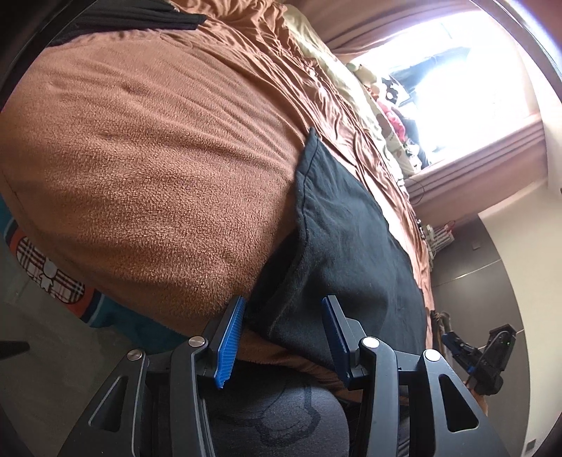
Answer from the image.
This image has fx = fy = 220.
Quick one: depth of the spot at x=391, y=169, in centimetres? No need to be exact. About 119 cm.
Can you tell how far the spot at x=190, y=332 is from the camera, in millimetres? Looks like 101 mm.
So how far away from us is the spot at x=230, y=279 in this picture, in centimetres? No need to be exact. Roughly 12 cm from the viewpoint.
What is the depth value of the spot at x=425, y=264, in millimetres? 828 mm.
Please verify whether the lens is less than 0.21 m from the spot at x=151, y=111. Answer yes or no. Yes.
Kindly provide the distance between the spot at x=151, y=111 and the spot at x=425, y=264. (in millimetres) It's about 1050 mm.
